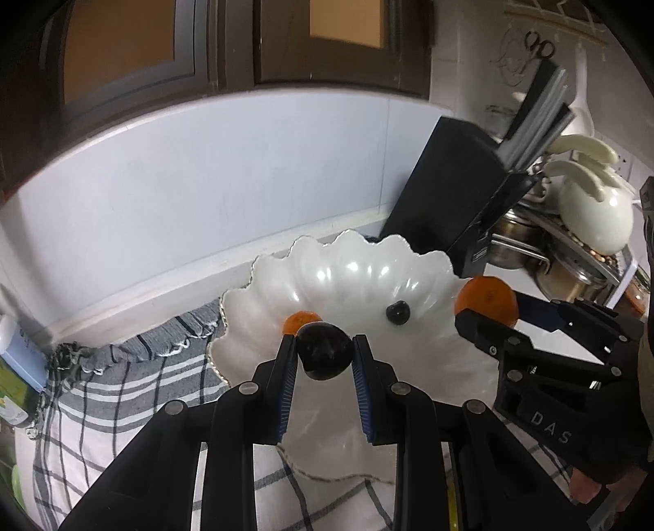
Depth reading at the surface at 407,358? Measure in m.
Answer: 0.249 m or so.
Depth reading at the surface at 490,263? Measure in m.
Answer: 0.388 m or so.
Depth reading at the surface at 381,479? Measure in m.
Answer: 0.117 m or so.
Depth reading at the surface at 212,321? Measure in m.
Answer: 0.282 m or so.
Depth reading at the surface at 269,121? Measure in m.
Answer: 0.240 m or so.
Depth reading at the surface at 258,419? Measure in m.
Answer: 0.066 m or so.
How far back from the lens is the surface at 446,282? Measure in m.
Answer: 0.278 m from the camera.
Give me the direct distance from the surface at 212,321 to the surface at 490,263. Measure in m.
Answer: roughly 0.461 m
